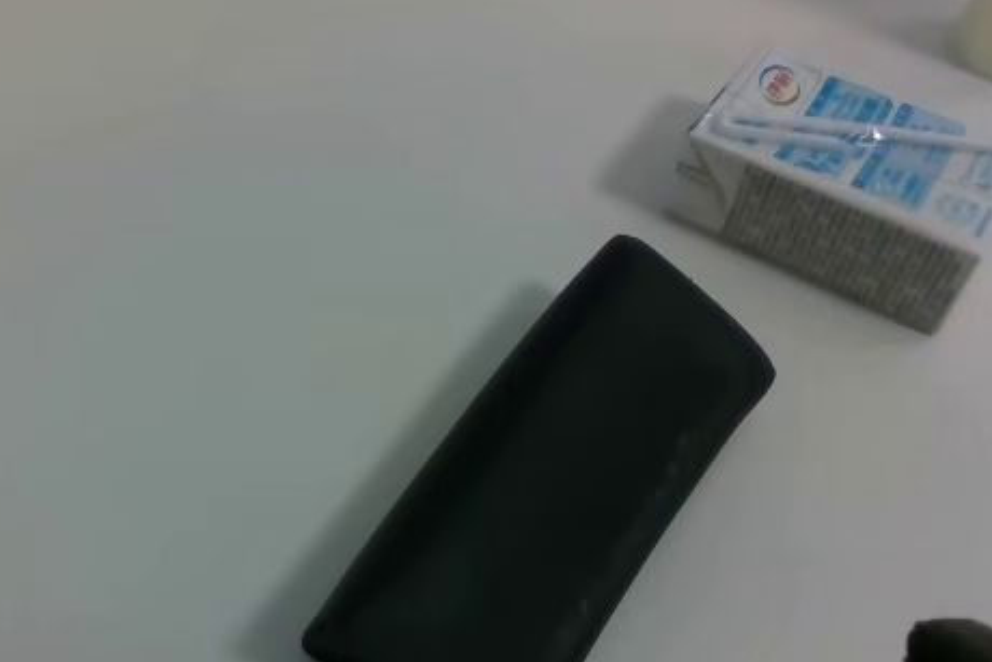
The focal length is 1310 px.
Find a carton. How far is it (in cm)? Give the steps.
Position in the image: (844, 182)
Edges: (801, 279), (883, 94)
Apparent size = sqrt((883 - 801)^2 + (279 - 94)^2) = 202 px
Actual size: about 7.2 cm
Depth = focal length * actual size / apparent size = 1310 * 7.2 / 202 = 46.7 cm
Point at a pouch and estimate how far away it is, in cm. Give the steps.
Position in the image: (542, 494)
Edges: (448, 431), (647, 557)
Apparent size = sqrt((647 - 448)^2 + (557 - 431)^2) = 236 px
Actual size: about 7.0 cm
Depth = focal length * actual size / apparent size = 1310 * 7.0 / 236 = 38.9 cm
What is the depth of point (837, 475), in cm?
43.1
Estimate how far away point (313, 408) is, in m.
0.44
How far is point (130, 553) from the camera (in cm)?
40.7
